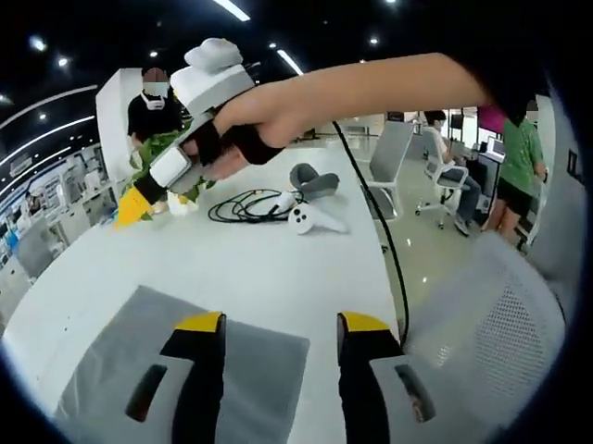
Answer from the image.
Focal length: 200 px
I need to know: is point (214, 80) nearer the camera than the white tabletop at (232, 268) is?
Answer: yes
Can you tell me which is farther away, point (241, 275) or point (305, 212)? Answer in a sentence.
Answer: Of point (241, 275) and point (305, 212), the more distant from the viewpoint is point (305, 212).
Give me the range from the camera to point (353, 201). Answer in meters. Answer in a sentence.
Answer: From the viewpoint of this photo, point (353, 201) is 0.561 m away.
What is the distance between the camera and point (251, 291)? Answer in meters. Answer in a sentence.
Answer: Point (251, 291) sits 0.295 m from the camera.
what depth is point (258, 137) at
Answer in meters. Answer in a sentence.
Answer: In this image, the depth of point (258, 137) is roughly 0.165 m.
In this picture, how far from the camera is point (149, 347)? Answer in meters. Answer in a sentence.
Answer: From where the picture was taken, point (149, 347) is about 0.188 m away.
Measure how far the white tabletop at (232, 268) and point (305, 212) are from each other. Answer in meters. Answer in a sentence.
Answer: As the crow flies, the white tabletop at (232, 268) to point (305, 212) is 0.194 m.
